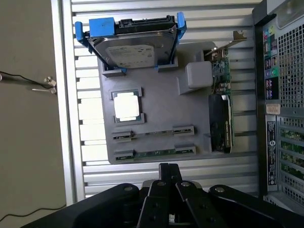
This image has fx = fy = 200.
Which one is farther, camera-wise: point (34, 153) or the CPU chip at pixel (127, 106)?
point (34, 153)
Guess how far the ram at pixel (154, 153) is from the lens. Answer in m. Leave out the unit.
0.359
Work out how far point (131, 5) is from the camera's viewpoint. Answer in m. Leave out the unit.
0.374
